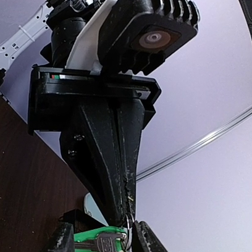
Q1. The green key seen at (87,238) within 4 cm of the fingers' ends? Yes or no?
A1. yes

